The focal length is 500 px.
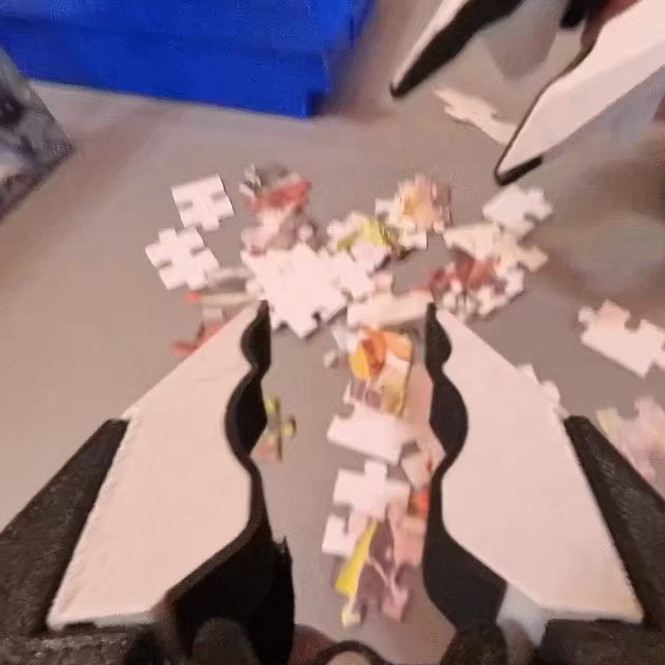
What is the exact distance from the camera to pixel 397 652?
0.586 feet

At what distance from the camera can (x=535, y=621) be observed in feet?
0.197

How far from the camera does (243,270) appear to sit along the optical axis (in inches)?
11.29

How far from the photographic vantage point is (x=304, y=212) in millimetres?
311

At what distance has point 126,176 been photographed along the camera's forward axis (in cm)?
33.7

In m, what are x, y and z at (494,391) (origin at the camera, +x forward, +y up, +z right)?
(0.097, -0.012, 0.032)

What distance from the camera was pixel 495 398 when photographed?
96 millimetres

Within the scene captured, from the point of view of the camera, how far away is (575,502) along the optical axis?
0.073 meters

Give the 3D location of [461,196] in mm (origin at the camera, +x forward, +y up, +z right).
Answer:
(312, 83, 81)

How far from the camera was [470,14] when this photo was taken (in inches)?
7.24

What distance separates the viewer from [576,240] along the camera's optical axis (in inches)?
11.32
